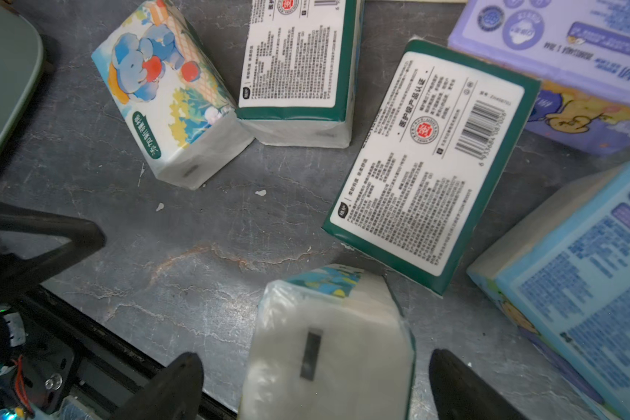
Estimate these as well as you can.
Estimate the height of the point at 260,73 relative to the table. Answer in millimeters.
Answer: approx. 59 mm
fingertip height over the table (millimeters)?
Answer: approx. 130 mm
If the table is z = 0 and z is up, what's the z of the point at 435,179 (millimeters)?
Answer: approx. 61 mm
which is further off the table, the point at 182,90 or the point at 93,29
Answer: the point at 182,90
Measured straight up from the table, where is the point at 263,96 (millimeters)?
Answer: approx. 58 mm
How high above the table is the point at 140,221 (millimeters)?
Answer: approx. 0 mm
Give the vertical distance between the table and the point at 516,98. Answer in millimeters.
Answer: approx. 60 mm
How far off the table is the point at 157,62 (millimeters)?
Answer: approx. 60 mm
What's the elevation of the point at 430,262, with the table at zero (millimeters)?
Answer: approx. 59 mm
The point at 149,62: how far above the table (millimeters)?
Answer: approx. 60 mm
